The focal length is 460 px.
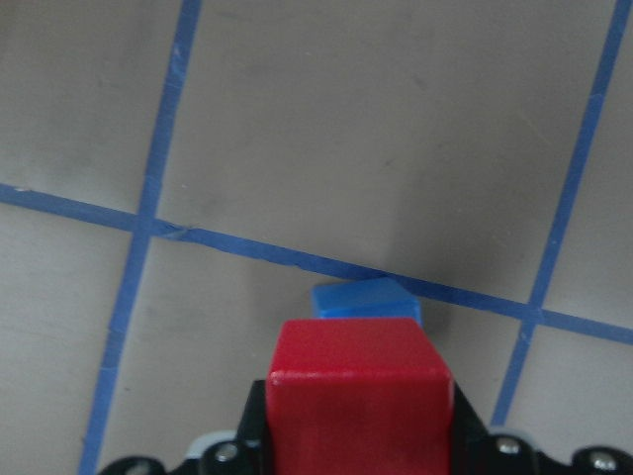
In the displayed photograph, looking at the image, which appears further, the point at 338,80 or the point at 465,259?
the point at 465,259

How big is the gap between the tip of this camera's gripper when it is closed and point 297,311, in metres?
0.11

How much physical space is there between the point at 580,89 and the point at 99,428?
342 mm

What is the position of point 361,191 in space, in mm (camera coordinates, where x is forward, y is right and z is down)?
(263, 25, -26)

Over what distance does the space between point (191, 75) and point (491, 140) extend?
17.2cm

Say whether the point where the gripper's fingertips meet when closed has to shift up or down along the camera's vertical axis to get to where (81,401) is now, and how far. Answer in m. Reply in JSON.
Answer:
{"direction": "down", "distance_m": 0.035}

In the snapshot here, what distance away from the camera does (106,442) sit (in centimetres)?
26.4

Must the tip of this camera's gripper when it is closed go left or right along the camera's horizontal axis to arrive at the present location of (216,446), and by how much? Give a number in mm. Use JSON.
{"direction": "left", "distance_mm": 36}

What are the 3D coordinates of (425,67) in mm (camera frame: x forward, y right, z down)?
(258, 60, -95)

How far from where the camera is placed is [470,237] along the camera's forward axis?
27.4 centimetres

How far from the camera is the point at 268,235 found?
26.0 cm

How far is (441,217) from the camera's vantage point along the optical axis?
10.63 inches

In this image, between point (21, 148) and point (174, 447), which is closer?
point (21, 148)

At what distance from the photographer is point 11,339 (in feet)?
0.82

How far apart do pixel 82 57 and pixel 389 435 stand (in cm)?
23.3

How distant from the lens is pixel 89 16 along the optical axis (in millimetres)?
235

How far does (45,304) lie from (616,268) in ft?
1.11

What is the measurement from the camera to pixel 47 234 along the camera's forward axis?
0.807ft

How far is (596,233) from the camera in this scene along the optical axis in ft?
0.93

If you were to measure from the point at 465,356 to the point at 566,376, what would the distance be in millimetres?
70

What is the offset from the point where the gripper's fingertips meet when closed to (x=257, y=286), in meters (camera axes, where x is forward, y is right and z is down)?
(0.103, -0.047, -0.030)

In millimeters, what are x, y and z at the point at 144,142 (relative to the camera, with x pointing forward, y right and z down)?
(246, -93, -51)

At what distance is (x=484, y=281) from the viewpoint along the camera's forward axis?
10.95 inches

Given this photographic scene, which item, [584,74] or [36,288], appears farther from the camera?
[584,74]

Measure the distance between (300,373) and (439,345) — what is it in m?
0.18
